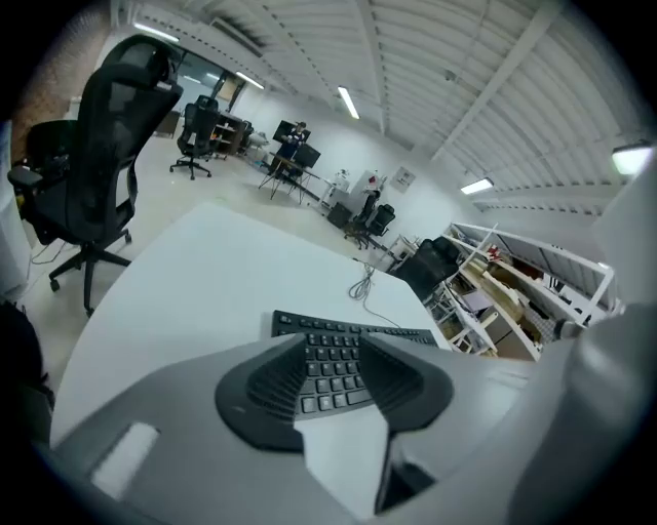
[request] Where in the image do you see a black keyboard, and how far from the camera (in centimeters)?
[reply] (354, 330), 23 cm
